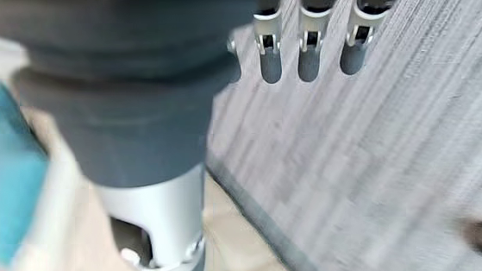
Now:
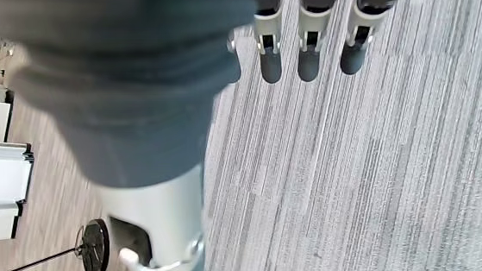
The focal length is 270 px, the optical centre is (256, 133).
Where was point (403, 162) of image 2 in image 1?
hidden
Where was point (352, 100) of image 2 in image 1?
out of view
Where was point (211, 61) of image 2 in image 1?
on the gripper
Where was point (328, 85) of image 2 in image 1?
out of view
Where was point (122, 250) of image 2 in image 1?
on the gripper
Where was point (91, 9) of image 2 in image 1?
on the gripper
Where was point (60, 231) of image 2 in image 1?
hidden
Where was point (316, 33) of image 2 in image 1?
on the gripper
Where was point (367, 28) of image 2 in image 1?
on the gripper
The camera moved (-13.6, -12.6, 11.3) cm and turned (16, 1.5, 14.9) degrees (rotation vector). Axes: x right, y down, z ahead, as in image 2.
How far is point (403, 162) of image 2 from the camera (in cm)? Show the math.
Match in image 1: hidden, so can't triangulate
Estimated depth ≈ 59.6 cm
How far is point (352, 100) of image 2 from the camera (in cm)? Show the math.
Match in image 1: out of view, so can't triangulate
Estimated depth ≈ 68.6 cm
